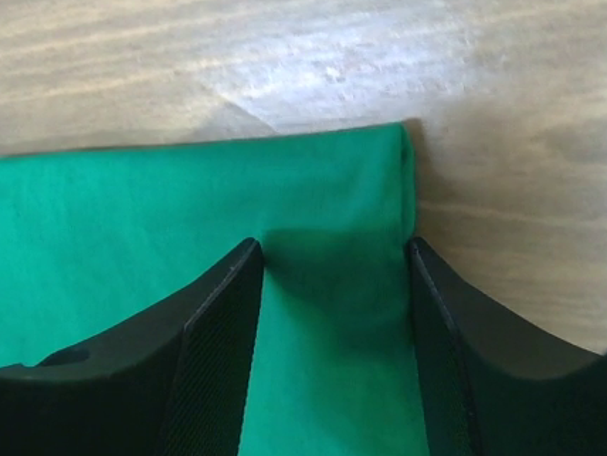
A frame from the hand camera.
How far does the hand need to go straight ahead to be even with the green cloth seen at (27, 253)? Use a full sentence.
The along-axis distance from the fingertips to the green cloth seen at (27, 253) works out to 0.9in.
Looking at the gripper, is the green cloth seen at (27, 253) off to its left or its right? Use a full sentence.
To center on the green cloth seen at (27, 253), the arm must translate left.
